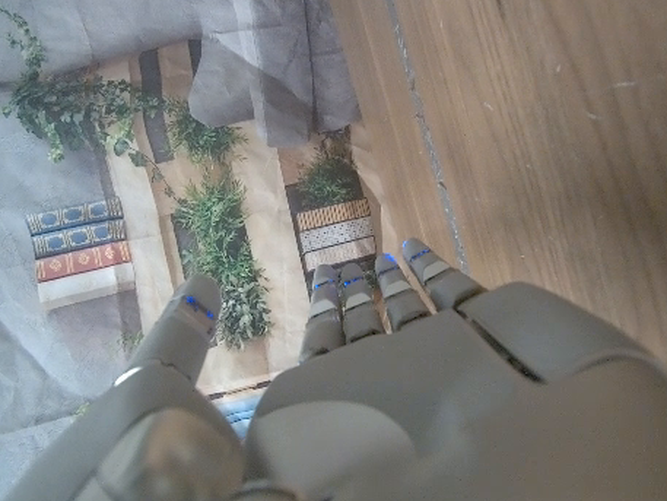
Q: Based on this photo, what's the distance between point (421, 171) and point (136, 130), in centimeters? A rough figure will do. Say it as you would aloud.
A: Forty-four centimetres.
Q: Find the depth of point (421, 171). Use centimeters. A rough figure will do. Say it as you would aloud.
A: Thirty-two centimetres.
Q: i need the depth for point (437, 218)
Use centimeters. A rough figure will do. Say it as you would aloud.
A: Thirty-one centimetres.
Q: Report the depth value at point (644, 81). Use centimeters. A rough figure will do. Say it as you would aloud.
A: Nine centimetres.
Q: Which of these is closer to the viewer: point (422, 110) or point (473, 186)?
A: Point (473, 186).
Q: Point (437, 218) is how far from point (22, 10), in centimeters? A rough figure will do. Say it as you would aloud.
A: Seventy-one centimetres.
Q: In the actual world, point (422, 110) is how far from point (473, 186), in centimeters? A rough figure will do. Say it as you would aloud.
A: Nine centimetres.
